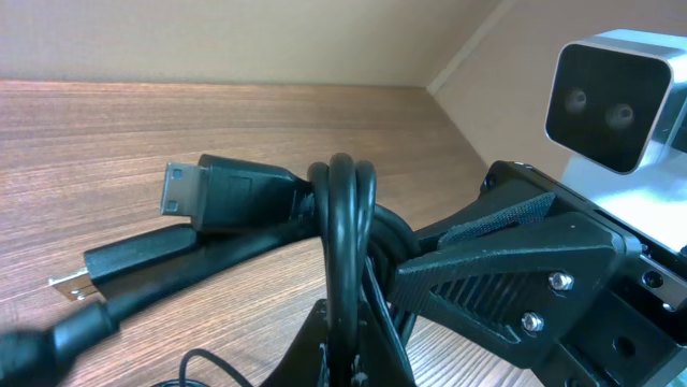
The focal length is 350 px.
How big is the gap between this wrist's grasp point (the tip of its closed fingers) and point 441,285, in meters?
0.045

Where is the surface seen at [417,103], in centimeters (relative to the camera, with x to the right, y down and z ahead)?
(19.1, -23.7, 90.8)

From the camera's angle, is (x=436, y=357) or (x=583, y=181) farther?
(x=436, y=357)

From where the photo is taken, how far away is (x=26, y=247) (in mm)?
336

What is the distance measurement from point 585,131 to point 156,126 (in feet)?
1.665

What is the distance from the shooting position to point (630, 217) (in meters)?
0.141

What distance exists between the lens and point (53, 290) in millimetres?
327

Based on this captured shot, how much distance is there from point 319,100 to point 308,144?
0.137 metres

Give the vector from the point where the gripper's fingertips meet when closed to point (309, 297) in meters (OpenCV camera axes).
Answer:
(-0.044, 0.100, 0.357)

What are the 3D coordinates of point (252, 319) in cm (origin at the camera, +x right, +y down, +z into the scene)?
(-10.5, 14.5, 40.1)

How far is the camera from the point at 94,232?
0.372 m

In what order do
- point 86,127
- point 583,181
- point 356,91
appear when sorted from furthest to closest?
1. point 356,91
2. point 86,127
3. point 583,181

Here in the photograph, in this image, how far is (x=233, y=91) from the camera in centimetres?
60.0

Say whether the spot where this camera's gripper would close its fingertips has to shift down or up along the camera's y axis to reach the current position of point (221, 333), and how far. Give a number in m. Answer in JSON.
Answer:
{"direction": "down", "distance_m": 0.118}

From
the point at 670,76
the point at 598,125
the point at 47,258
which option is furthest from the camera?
the point at 47,258

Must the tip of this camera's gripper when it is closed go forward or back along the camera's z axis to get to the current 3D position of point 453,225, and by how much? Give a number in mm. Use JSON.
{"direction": "forward", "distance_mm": 38}

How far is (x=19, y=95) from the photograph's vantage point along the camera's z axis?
0.417m

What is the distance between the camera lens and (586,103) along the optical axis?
0.428ft

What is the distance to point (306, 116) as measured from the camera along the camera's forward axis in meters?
0.658

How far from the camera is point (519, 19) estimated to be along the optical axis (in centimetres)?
79.9

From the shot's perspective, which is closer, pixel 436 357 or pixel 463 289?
pixel 463 289

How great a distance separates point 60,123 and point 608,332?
1.816ft

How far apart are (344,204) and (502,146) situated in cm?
89.9

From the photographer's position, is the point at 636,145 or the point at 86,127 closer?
the point at 636,145

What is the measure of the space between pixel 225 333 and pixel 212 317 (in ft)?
0.077

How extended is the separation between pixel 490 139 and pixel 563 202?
2.698 feet

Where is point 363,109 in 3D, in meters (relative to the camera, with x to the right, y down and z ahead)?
(0.043, -0.188, 0.768)
